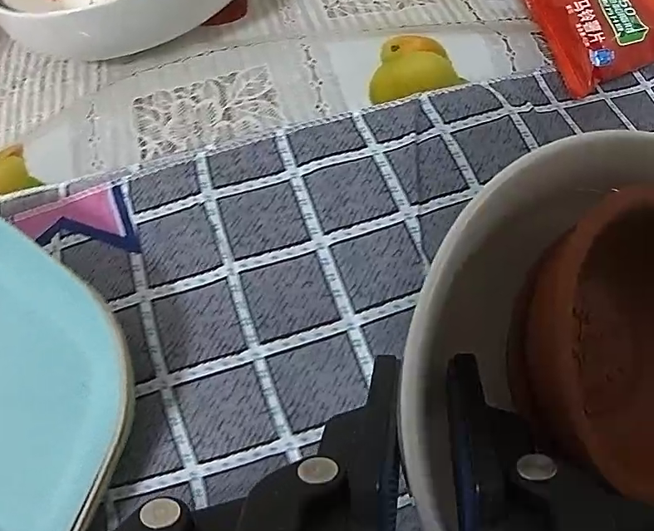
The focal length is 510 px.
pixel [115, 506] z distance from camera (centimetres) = 18.3
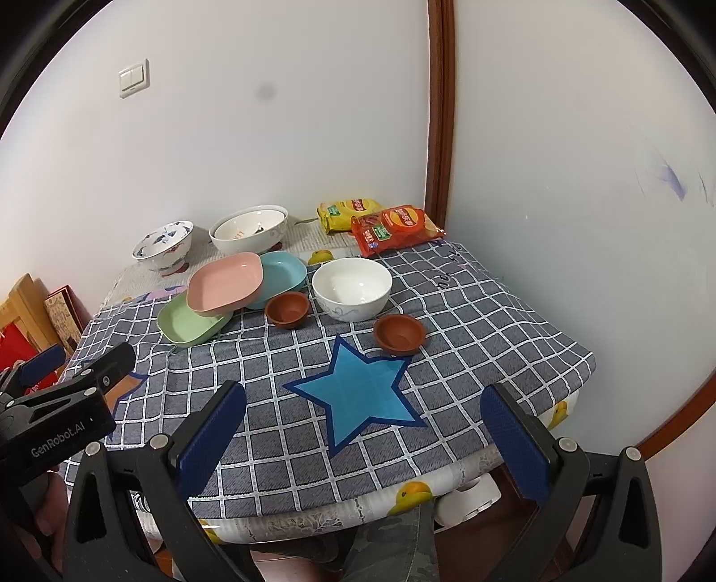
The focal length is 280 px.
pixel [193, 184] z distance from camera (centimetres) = 57.1
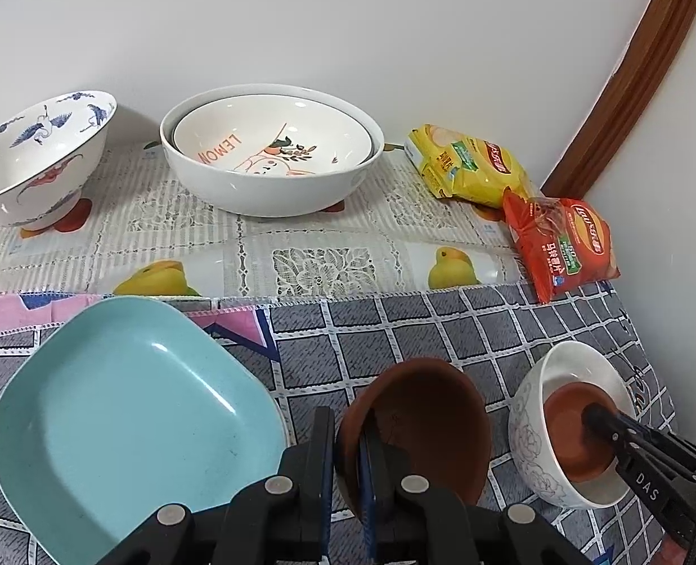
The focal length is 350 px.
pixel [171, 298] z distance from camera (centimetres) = 21.0
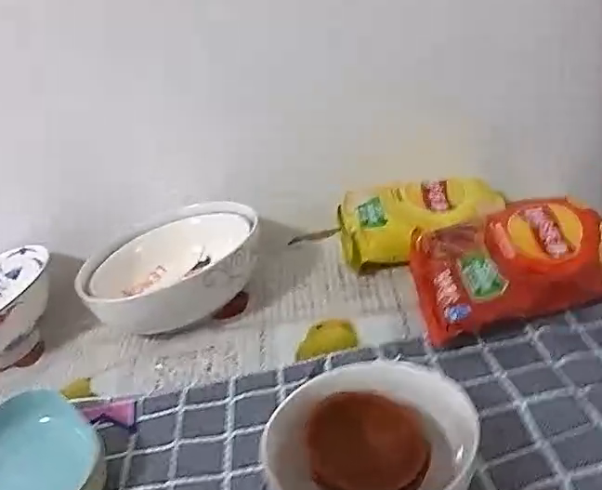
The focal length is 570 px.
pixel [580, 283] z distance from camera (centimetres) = 42.3
